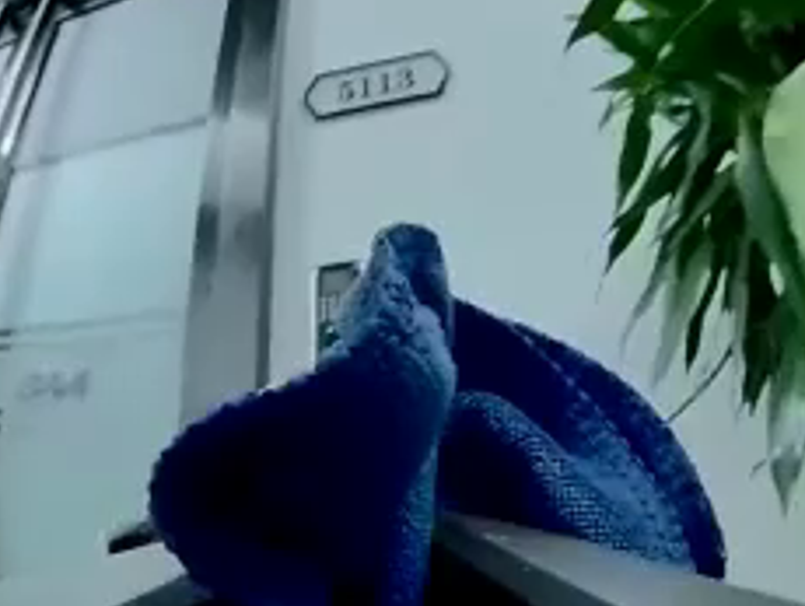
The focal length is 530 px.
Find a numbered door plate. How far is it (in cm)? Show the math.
Position in the image: (411, 78)
Edge pixels: (304, 99), (445, 71)
Span in pixels = √((445 - 304)² + (99 - 71)²) = 144 px
Real span ≈ 26.4 cm
Distance from the camera = focal length × real span / span in pixels = 530 × 26.4 / 144 = 97.2 cm
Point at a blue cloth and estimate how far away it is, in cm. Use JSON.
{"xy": [299, 502], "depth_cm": 7.7}
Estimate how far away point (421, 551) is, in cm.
8.1
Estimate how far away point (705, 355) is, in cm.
62.4
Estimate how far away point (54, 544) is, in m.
0.801
